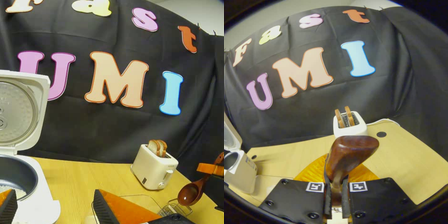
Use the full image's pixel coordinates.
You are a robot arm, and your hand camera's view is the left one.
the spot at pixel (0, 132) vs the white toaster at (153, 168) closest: The spot at pixel (0, 132).
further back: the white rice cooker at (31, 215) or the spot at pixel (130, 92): The spot at pixel (130, 92).
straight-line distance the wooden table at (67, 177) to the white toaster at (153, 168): 14 inches.
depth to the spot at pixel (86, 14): 26 inches.
